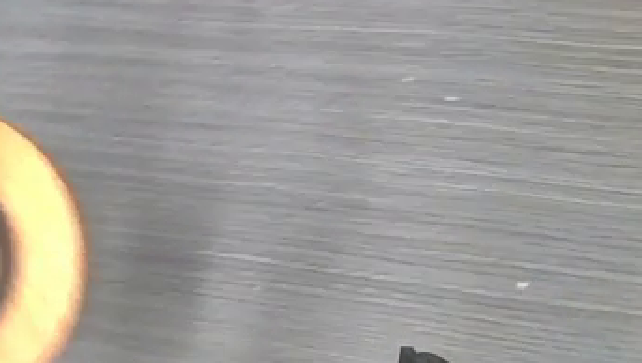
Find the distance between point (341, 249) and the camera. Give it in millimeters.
Approximately 371mm.
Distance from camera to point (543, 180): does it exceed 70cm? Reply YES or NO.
NO.
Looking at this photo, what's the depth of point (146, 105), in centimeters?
Approximately 40.7cm.
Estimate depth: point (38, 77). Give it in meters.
Approximately 0.419m.
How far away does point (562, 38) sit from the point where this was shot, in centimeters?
Approximately 39.4cm.
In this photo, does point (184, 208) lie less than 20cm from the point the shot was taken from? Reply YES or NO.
NO.
